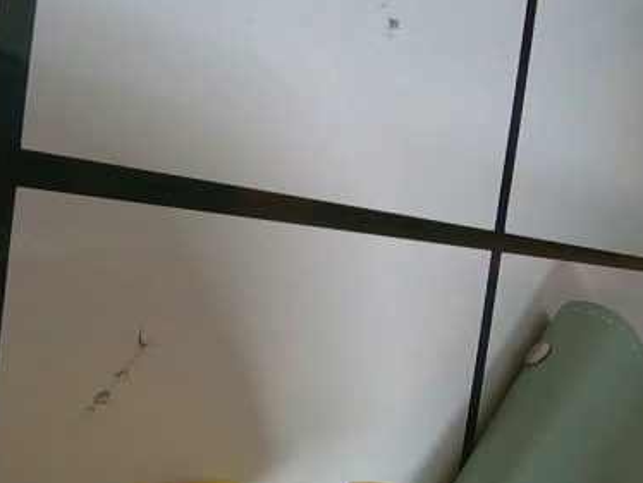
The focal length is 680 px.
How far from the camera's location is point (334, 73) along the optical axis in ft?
0.33

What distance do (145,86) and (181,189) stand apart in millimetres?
13

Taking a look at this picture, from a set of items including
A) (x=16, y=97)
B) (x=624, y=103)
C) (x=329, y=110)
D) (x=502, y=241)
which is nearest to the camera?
(x=16, y=97)

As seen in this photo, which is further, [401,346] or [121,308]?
[401,346]

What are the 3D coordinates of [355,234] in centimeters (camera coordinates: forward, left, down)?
(10.8, -0.5, -0.1)

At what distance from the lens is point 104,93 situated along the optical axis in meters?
0.08

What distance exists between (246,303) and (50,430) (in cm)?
3.1

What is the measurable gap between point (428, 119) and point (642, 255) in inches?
4.28

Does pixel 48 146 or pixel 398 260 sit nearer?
pixel 48 146

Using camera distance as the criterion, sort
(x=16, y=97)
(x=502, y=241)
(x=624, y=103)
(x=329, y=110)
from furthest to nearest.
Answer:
(x=624, y=103)
(x=502, y=241)
(x=329, y=110)
(x=16, y=97)

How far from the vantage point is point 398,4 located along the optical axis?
0.11 metres

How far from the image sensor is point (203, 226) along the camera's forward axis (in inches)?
3.43

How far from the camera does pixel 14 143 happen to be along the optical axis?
0.07m

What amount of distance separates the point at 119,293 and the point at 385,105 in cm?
5.4

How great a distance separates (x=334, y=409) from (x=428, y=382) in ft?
0.08

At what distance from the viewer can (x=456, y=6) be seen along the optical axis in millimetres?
121

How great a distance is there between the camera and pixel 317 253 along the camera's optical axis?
0.10m

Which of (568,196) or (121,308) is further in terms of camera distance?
(568,196)

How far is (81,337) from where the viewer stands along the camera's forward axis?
7.6 cm

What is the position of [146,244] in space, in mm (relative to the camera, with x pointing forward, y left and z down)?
(81, 21, 0)

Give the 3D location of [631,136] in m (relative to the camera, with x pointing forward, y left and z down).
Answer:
(0.182, -0.081, -0.027)

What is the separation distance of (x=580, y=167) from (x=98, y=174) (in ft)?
0.40

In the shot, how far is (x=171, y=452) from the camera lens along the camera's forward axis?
3.42 inches
